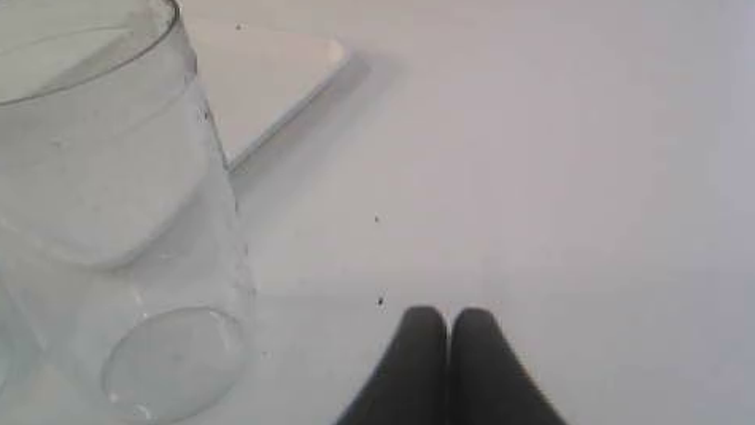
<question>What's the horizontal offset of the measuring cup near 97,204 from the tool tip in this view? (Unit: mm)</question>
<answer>101mm to the left.</answer>
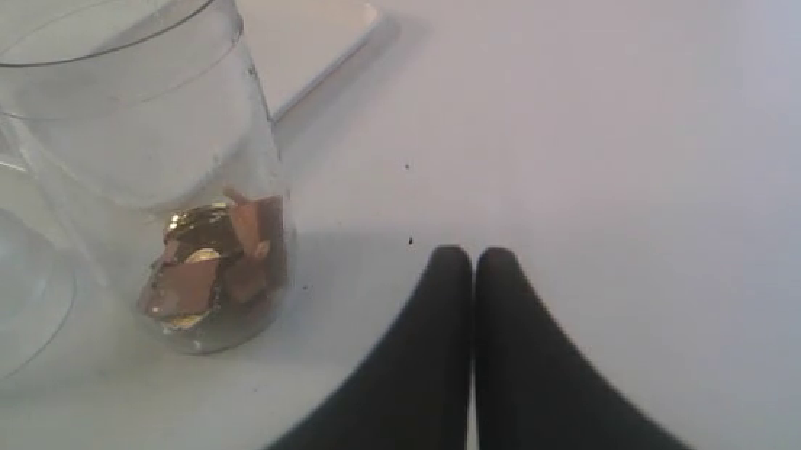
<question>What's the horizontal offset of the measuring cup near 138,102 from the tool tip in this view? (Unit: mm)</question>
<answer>100mm to the left.</answer>
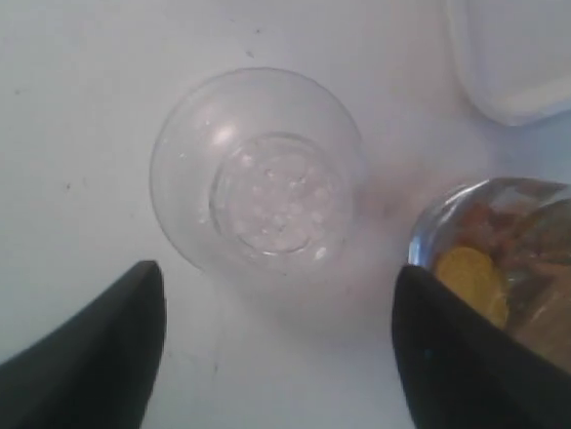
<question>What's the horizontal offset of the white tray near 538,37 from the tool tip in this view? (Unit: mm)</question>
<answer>117mm to the right.</answer>
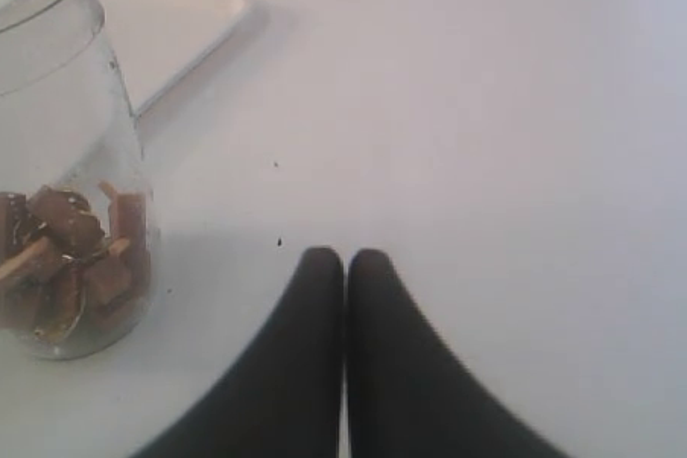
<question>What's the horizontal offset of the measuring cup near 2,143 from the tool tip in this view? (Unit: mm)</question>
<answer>102mm to the left.</answer>
